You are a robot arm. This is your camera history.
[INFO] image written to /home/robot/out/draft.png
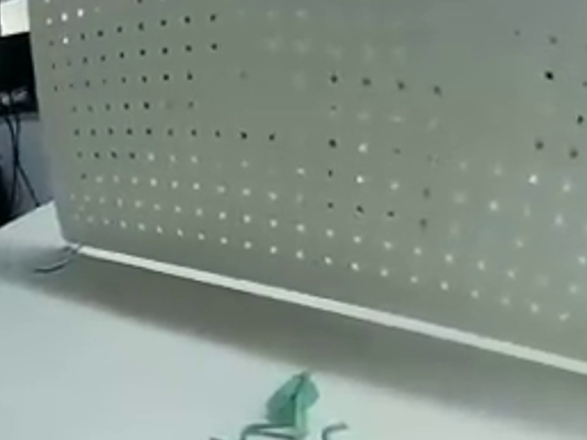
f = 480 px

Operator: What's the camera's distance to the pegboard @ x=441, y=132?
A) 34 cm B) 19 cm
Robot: A
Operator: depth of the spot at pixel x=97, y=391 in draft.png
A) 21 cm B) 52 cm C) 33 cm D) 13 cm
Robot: C
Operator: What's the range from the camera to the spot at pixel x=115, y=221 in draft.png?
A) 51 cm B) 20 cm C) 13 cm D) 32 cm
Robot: A
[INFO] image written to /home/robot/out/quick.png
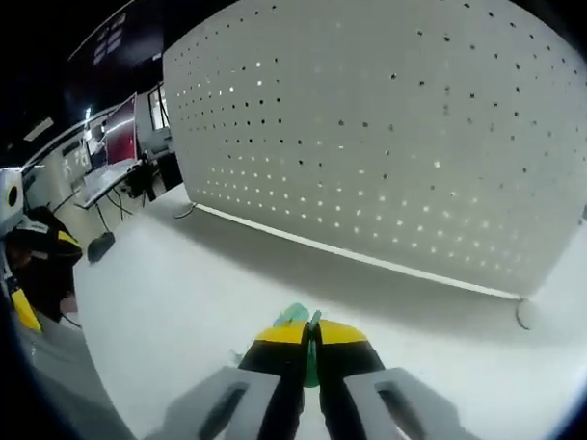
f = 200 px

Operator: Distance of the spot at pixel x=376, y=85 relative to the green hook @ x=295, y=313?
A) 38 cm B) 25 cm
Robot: B
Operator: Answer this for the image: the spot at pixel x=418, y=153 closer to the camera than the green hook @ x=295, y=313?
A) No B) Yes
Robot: B
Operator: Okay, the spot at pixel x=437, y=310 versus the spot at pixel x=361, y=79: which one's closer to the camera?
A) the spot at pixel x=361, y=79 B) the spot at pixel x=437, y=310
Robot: A
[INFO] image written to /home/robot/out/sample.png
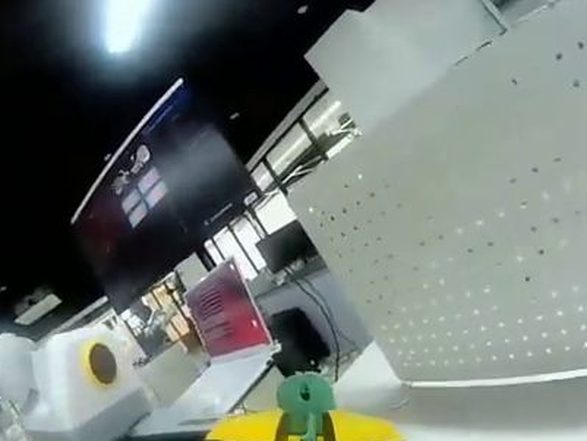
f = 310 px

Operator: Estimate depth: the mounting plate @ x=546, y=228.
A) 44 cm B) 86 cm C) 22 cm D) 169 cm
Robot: C
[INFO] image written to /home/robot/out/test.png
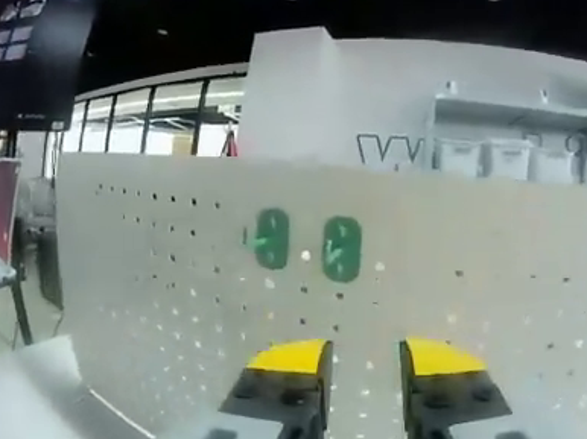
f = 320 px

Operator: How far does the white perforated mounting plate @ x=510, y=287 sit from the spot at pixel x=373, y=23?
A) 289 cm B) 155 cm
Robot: A
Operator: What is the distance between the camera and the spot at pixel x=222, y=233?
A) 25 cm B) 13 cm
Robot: A
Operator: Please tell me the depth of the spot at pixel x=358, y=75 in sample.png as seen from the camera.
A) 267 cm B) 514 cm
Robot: A
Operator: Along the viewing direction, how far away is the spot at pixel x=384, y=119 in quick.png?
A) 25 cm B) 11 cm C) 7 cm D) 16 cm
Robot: D
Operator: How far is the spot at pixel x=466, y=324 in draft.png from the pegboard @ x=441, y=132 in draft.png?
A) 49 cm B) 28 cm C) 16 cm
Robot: C
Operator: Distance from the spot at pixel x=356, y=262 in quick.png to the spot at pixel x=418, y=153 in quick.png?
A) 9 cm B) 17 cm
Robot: B
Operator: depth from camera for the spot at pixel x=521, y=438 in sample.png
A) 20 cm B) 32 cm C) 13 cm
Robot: A
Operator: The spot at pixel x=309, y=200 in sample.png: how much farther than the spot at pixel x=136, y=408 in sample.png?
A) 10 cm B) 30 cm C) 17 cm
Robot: B
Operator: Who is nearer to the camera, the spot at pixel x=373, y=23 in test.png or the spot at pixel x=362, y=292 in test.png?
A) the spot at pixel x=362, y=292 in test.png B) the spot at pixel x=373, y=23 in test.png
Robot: A
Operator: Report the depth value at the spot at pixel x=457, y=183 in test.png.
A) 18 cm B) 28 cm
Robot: A
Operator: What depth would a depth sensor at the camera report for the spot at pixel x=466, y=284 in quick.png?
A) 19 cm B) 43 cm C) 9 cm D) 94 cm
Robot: A
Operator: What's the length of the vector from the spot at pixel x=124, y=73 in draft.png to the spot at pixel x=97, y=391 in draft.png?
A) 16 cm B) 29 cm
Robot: B
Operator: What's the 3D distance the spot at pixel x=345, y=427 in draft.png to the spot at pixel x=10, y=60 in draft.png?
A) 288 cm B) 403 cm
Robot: A
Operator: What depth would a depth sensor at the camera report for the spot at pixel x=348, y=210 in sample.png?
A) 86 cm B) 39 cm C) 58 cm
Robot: B
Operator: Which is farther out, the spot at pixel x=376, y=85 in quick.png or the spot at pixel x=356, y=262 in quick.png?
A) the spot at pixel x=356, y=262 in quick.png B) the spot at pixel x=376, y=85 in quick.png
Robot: A
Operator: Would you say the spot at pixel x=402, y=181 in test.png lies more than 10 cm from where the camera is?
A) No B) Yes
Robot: B
